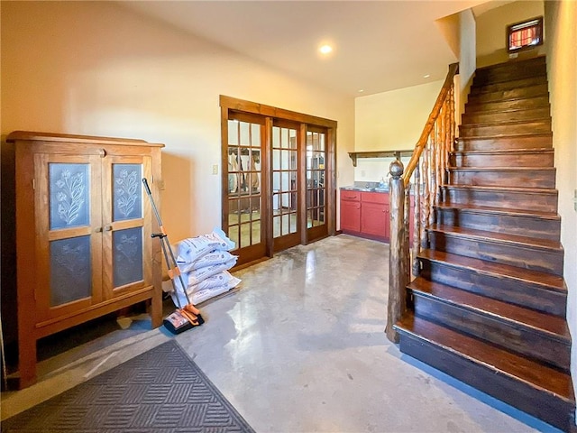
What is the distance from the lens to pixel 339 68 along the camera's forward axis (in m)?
4.14

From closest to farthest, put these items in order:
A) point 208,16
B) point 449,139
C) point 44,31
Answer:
point 44,31, point 208,16, point 449,139

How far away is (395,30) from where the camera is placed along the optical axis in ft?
10.1

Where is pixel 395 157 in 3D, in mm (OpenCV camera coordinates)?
(1891, -1045, 5414)

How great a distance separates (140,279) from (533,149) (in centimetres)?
362

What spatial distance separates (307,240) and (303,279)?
1.61 metres

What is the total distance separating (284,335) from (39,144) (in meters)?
2.06

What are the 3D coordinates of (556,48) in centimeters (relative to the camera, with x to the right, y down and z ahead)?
(221, -139, 252)

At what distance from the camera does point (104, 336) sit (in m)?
2.39

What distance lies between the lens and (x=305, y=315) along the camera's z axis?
8.79 ft

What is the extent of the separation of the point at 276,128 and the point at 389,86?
7.03 feet

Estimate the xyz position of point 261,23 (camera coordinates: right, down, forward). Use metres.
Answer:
(-0.26, -1.83, 2.91)

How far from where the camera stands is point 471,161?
3.21 m

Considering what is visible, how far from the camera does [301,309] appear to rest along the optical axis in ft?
9.12

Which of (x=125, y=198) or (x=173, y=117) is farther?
(x=173, y=117)

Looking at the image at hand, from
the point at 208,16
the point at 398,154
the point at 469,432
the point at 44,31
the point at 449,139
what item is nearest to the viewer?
the point at 469,432

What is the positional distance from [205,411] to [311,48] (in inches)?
140

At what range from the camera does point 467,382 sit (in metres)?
1.78

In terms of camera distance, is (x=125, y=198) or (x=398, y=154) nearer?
(x=125, y=198)

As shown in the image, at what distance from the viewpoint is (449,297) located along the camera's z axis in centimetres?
204

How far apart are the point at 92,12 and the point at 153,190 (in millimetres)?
1535

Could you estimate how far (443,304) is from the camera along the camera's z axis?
6.74 feet

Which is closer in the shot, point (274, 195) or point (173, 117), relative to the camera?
point (173, 117)
